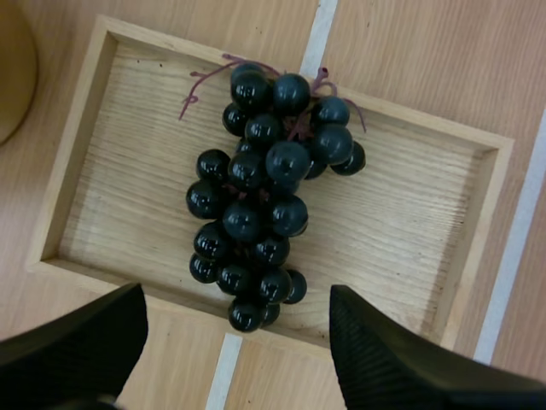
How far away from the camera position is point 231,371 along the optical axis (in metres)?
0.221

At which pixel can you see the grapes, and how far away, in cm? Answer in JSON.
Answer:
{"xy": [264, 196], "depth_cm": 17.7}

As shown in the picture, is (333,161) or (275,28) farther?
(275,28)

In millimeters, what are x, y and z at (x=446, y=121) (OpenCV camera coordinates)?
(103, -52, 196)

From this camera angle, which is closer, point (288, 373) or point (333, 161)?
point (333, 161)

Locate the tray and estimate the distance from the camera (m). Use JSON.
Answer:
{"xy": [409, 221], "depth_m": 0.213}

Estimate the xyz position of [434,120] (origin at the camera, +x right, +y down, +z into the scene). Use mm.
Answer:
(95, -52, 196)

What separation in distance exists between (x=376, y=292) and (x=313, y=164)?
0.097 metres

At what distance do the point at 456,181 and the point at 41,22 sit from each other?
11.62 inches

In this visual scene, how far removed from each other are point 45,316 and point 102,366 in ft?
0.584

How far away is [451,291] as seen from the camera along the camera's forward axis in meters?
0.204

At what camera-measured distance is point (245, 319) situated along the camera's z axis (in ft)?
0.586

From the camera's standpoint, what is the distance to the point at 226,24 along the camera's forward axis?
0.722ft

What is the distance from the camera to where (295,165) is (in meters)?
0.153

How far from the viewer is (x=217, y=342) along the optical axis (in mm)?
220

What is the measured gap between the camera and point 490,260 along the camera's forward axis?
22.1 centimetres

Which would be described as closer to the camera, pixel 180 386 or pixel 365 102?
pixel 365 102

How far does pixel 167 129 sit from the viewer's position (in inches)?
8.37

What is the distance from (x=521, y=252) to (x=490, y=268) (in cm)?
2.4
